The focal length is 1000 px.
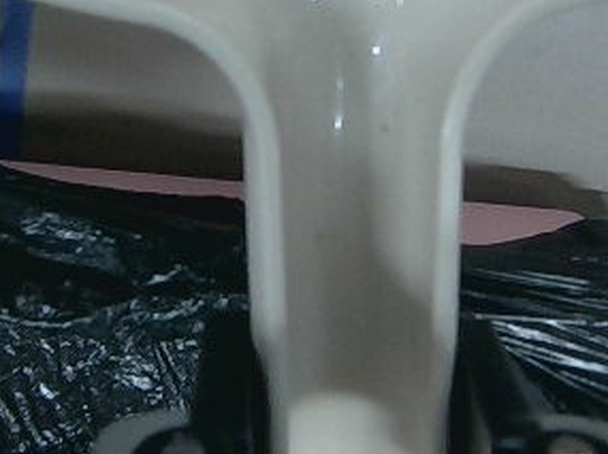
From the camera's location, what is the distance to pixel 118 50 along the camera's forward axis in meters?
0.313

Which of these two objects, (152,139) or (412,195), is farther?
(152,139)

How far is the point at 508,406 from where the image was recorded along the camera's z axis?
12.7cm

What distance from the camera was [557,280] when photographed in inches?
10.67

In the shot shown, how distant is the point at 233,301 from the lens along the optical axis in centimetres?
24.0

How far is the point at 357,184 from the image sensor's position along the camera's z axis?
0.475ft

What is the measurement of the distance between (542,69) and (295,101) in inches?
8.32

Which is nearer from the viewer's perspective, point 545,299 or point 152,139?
point 545,299

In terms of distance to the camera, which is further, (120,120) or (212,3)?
(120,120)

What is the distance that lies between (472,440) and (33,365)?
23.1 cm

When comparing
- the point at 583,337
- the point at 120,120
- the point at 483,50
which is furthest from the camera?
the point at 120,120

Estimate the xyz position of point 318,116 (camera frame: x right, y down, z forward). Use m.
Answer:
(0.002, -0.016, 0.143)

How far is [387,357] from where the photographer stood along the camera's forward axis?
0.151 metres

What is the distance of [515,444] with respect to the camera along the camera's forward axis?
0.120m

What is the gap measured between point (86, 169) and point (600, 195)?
17.8 cm

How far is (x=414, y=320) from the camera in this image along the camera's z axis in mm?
148

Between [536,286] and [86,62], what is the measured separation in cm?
15.5

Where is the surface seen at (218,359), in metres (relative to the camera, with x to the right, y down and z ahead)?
(-0.012, 0.018, 0.137)

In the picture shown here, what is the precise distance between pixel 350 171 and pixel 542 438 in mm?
47

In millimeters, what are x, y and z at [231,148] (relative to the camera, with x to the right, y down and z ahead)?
(-24, -26, 331)

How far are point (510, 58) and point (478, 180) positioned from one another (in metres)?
0.043

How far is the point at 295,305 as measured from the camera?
14.9cm

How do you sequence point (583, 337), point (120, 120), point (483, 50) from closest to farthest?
point (483, 50) < point (583, 337) < point (120, 120)
